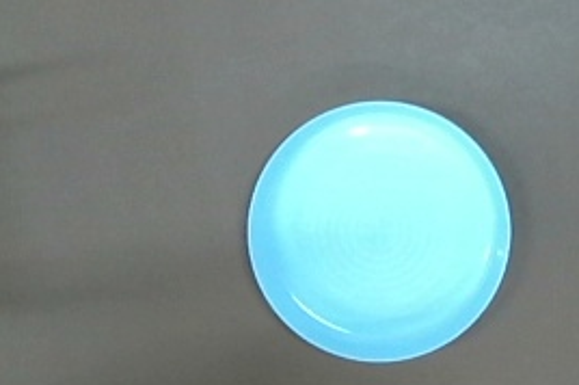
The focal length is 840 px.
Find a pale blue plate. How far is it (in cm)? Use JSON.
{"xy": [376, 234], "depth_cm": 59.9}
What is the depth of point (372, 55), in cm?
58.8
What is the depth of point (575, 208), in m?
0.595
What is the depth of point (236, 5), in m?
0.587
